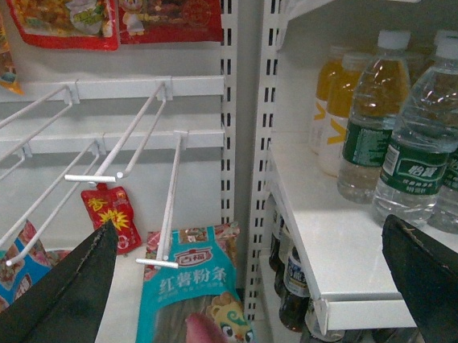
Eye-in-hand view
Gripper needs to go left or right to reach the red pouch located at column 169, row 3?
left
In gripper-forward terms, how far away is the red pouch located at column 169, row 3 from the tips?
approx. 15.9 in
